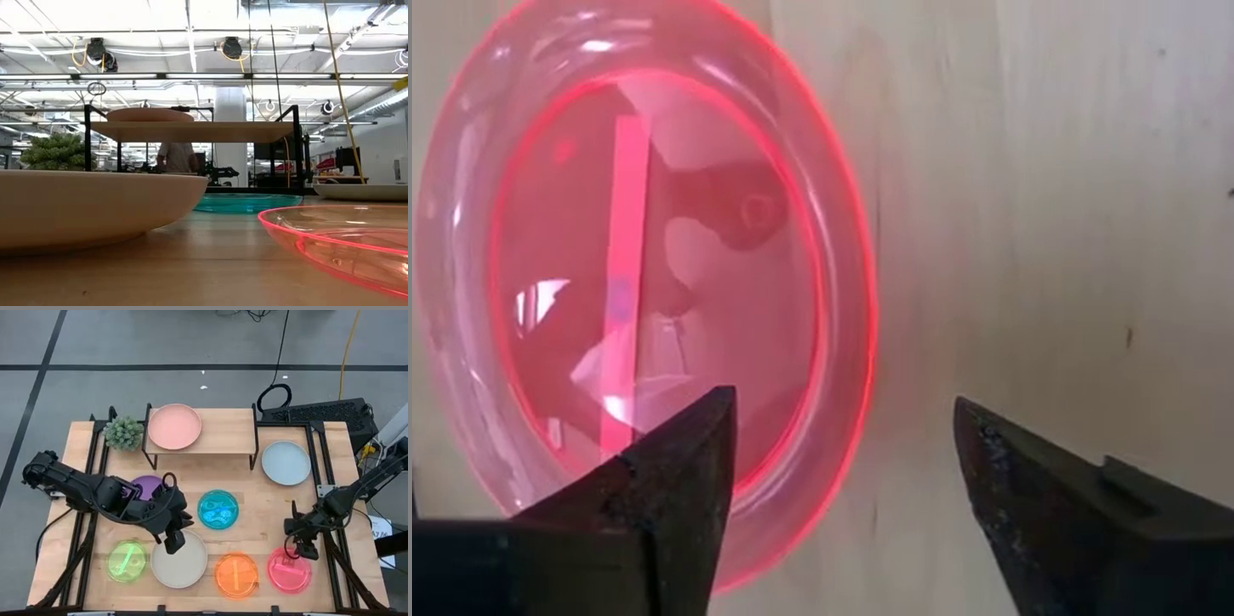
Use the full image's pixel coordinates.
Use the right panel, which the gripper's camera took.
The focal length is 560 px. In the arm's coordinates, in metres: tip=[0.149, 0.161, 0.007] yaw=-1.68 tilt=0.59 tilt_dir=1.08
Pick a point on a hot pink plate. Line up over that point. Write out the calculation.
Hot pink plate: at (645, 272)
Spot straight below the gripper: (867, 388)
Gap right in the picture ~ -0.066 m
Gap up in the picture ~ 0.023 m
Picture right, in the arm's axes = (cos(yaw), sin(yaw)) = (cos(-1.68), sin(-1.68)) = (-0.109, -0.994)
Picture up, in the arm's axes = (-sin(yaw), cos(yaw)) = (0.994, -0.109)
Move = gap right * picture right + gap up * picture up = -0.066 * (-0.109, -0.994) + 0.023 * (0.994, -0.109) = (0.030, 0.063) m
New position = tip + move = (0.149, 0.161) + (0.030, 0.063) = (0.179, 0.224) m
Distance to move = sqrt(0.030**2 + 0.063**2) = 0.070 m
Already lined up (within 0.02 m)? 0.070 >= 0.02, so no
